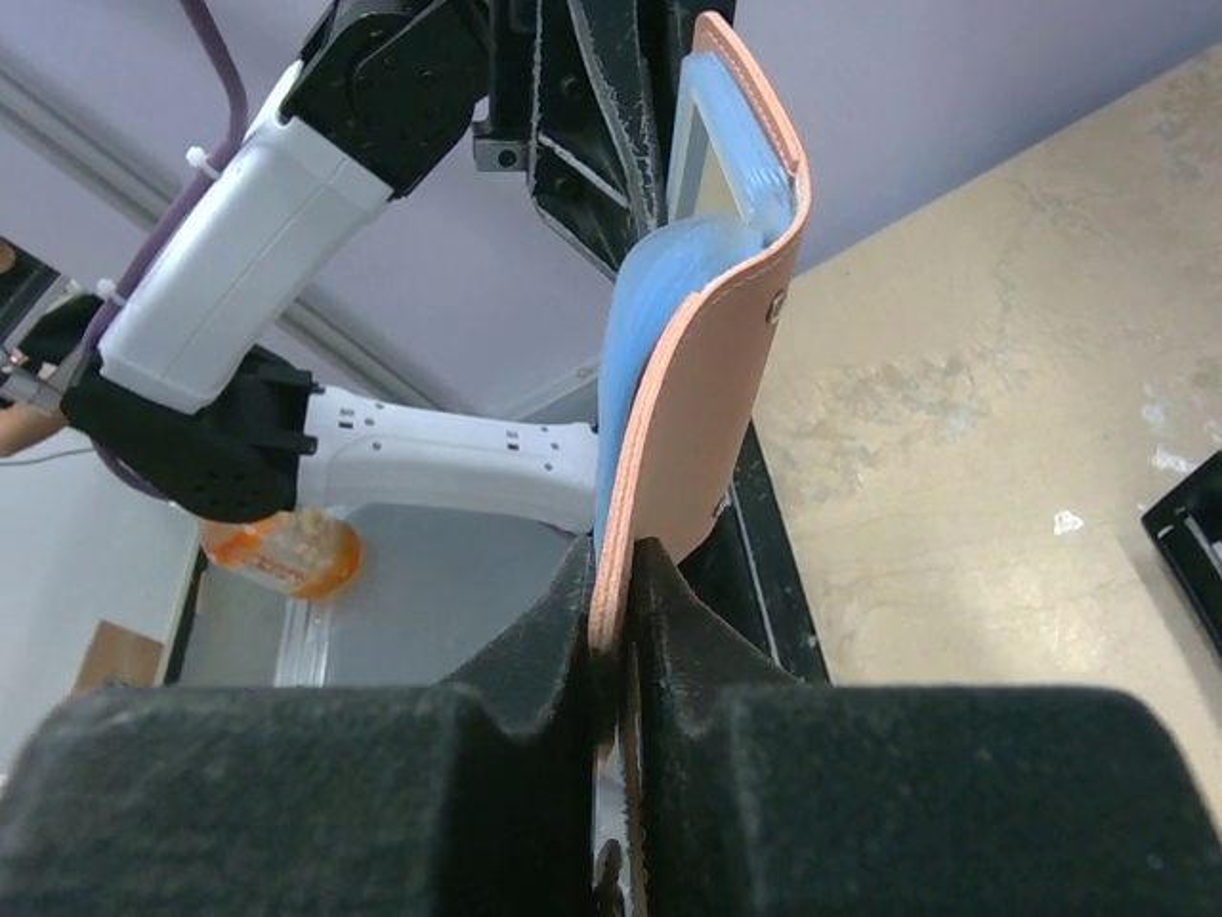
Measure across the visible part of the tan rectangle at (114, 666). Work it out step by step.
Actual size ≈ 23.2 cm
Opposite edges: (84, 656), (156, 681)
Apparent size = √((156 − 84)² + (681 − 656)²) = 76 px
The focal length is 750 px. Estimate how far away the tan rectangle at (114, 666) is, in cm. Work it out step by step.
Distance from the camera = focal length × actual size / apparent size = 750 × 23.2 / 76 = 228.9 cm
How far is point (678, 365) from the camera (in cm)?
11.9
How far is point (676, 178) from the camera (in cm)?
18.9
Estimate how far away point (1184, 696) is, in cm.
40.4
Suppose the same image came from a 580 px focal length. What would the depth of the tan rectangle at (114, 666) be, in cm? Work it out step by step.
Distance from the camera = focal length × actual size / apparent size = 580 × 23.2 / 76 = 177.1 cm
